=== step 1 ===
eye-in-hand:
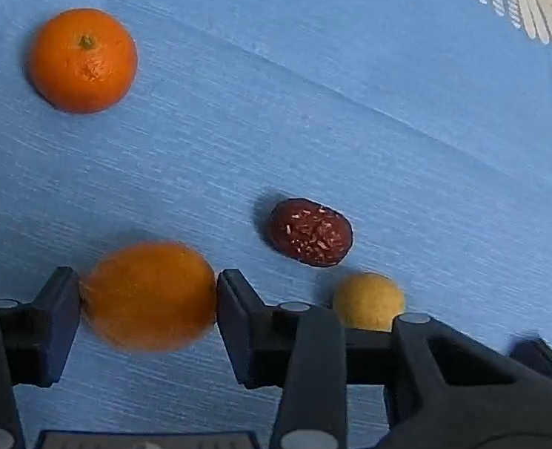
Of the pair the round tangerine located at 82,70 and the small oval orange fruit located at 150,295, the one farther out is the round tangerine.
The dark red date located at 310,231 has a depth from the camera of 20.4 cm.
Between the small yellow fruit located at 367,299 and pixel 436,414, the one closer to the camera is pixel 436,414.
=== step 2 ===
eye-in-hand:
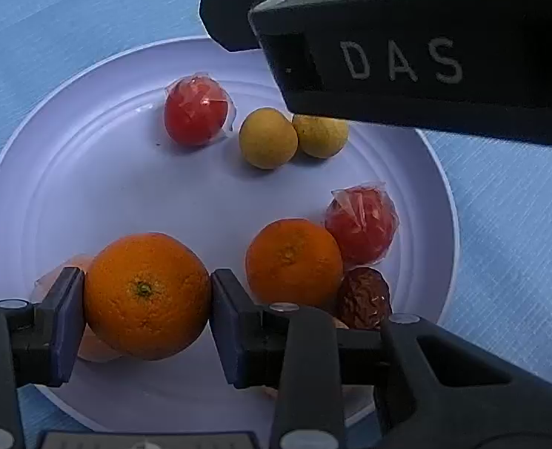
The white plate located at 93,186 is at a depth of 24.6 cm.
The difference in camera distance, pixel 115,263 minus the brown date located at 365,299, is -7.8 cm.
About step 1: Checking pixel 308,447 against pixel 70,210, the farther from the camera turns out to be pixel 70,210.
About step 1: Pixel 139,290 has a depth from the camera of 14.3 cm.
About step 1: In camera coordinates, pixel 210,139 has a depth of 21.5 cm.
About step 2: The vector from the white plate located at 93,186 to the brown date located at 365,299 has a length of 13.2 cm.
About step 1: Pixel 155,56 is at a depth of 21.3 cm.
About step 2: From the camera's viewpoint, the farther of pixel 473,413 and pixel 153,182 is pixel 153,182.
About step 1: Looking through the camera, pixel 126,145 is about 19.9 cm away.
